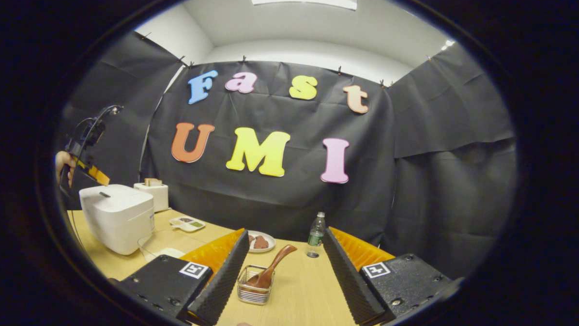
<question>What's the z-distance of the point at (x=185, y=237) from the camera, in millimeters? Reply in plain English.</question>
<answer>From the viewpoint of this photo, the point at (x=185, y=237) is 463mm away.</answer>
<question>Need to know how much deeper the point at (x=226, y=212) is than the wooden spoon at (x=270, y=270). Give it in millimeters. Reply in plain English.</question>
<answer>Along the optical axis, the point at (x=226, y=212) lies beyond the wooden spoon at (x=270, y=270) by 555mm.</answer>
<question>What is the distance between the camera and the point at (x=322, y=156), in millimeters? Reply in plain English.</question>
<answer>The estimated depth of the point at (x=322, y=156) from the camera is 908mm.</answer>
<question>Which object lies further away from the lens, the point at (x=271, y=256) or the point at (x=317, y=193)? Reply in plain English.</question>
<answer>Comparing the point at (x=317, y=193) and the point at (x=271, y=256), the more distant object is the point at (x=317, y=193).</answer>
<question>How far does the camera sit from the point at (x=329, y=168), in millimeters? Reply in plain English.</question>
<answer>The estimated depth of the point at (x=329, y=168) from the camera is 887mm.</answer>
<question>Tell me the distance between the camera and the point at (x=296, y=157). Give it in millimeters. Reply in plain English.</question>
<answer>In this image, the depth of the point at (x=296, y=157) is roughly 912mm.</answer>
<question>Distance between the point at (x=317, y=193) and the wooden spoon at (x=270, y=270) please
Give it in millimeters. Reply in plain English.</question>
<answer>The Euclidean distance from the point at (x=317, y=193) to the wooden spoon at (x=270, y=270) measures 629mm.</answer>
